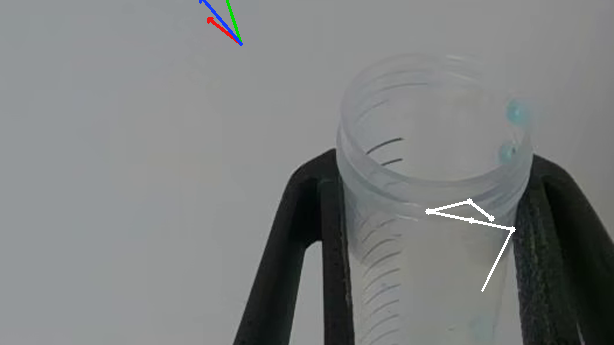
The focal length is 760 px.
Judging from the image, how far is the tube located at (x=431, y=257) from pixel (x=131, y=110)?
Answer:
The distance is about 28.9 centimetres.
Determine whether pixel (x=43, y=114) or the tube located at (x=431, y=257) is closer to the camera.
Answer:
The tube located at (x=431, y=257) is closest.
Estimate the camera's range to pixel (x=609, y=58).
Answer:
Close to 41.0 centimetres.
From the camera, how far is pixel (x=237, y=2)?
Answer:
About 40.4 centimetres from the camera.
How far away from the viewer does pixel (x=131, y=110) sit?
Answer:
Maybe 38.4 centimetres.
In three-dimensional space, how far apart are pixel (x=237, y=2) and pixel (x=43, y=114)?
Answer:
Just about 11.3 centimetres.
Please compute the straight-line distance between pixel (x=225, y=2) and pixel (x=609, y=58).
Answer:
Roughly 21.2 centimetres in a straight line.
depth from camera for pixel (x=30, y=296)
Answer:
I'd estimate 35.5 centimetres.
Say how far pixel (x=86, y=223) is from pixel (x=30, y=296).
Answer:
They're about 4.2 centimetres apart.
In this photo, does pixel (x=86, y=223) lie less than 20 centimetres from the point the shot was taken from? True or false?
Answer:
false
